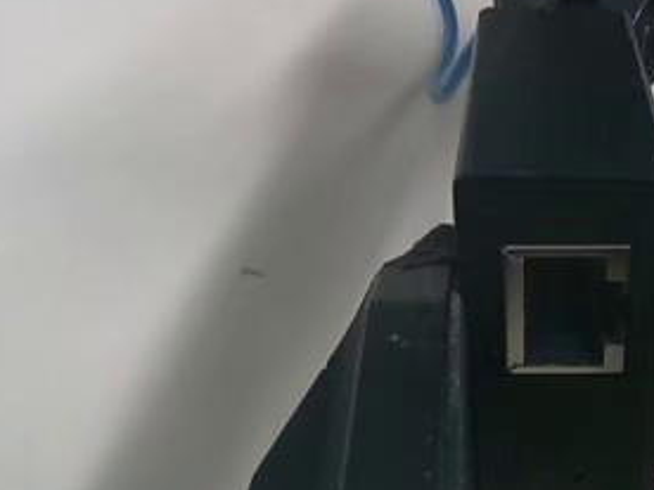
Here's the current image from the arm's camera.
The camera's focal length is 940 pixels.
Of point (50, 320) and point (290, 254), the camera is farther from point (290, 254).
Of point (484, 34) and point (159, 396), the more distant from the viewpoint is point (159, 396).
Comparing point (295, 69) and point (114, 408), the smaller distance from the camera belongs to point (114, 408).
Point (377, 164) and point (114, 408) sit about 5.1 in from each other.
